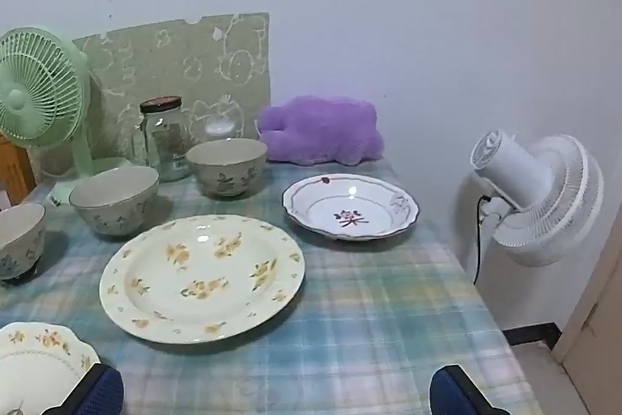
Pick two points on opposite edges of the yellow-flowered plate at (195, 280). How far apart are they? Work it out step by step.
True span ≈ 20.5 cm
Edge pixels: (99, 294), (304, 263)
Span in the image = √((304 − 99)² + (294 − 263)²) = 207 px
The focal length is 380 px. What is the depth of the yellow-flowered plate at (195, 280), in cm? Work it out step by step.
Depth = focal length × true span / span in the image = 380 × 20.5 / 207 = 37.6 cm
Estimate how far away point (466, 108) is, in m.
0.694
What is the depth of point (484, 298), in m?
1.039
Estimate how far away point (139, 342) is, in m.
0.334
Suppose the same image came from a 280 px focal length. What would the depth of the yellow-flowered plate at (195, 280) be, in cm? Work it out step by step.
Depth = focal length × true span / span in the image = 280 × 20.5 / 207 = 27.7 cm
